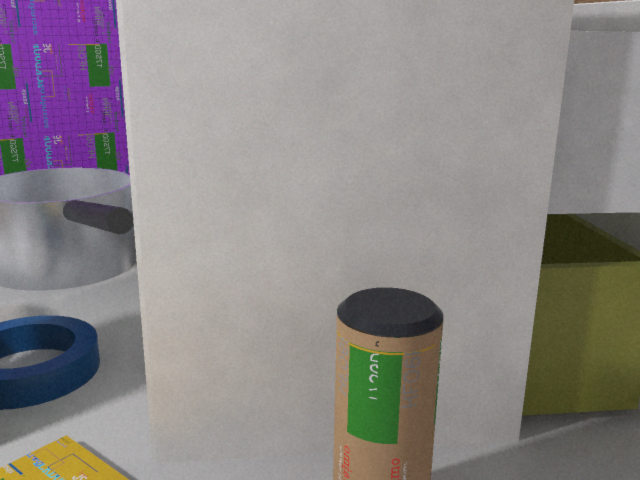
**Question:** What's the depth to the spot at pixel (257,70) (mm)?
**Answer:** 346 mm

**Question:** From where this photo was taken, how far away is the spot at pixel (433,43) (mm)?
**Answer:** 353 mm

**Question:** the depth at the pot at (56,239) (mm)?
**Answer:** 665 mm

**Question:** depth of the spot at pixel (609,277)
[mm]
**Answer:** 428 mm

